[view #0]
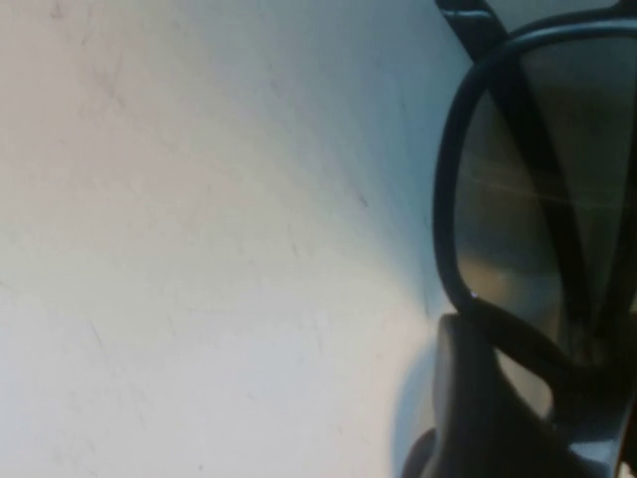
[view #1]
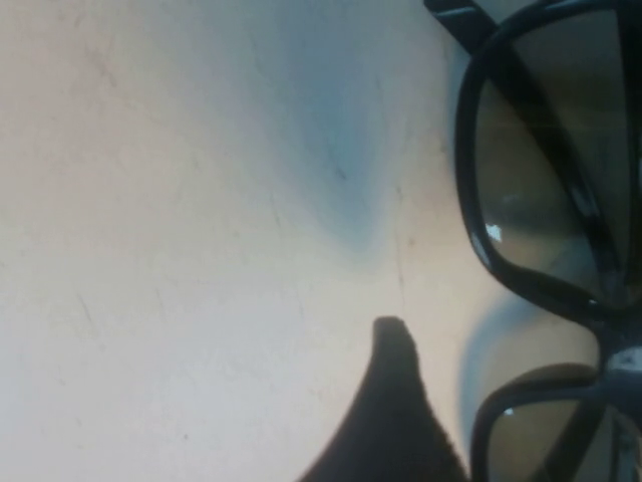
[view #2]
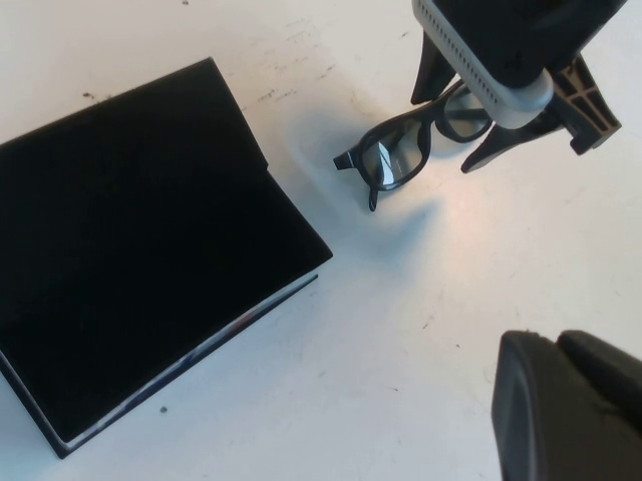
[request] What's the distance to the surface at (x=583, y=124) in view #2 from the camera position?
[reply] About 29.7 cm from the camera.
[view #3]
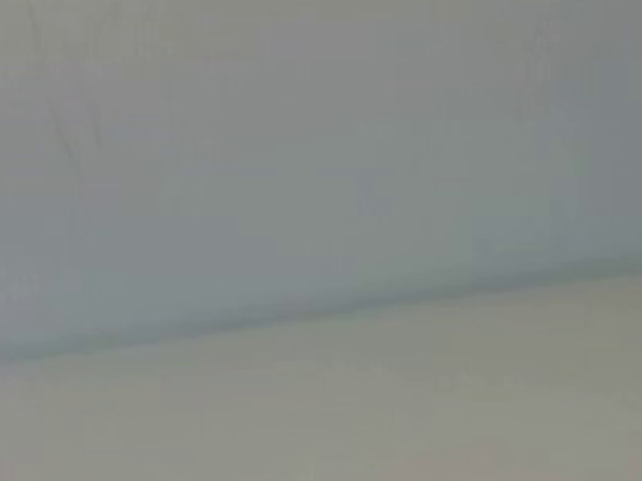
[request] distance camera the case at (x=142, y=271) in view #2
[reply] It's roughly 30.0 cm from the lens.
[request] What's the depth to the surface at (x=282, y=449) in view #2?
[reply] Approximately 32.1 cm.
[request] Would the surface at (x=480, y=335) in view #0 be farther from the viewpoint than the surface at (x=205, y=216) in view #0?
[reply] Nope.
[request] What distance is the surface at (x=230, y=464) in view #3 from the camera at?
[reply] I'd say 64.2 cm.
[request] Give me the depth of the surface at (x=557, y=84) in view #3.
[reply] Looks like 72.7 cm.
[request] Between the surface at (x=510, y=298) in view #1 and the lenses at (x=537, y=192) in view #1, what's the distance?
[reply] Around 2.8 cm, point to point.
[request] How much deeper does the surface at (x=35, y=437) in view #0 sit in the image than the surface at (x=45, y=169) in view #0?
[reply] About 2.9 cm further away.
